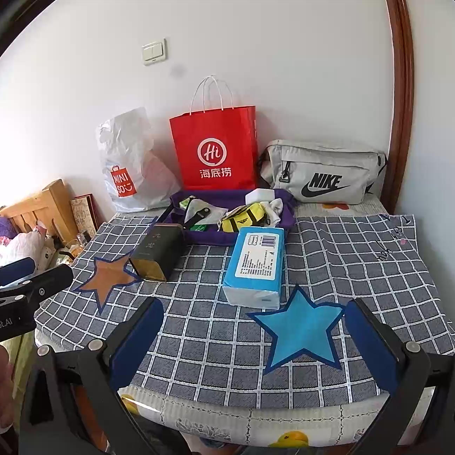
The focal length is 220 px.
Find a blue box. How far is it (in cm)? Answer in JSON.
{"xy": [252, 278], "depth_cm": 33.8}
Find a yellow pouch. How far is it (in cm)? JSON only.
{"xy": [250, 215], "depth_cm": 51.5}
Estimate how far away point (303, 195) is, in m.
0.605
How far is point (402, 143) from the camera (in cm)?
55.8
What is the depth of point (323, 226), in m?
0.526
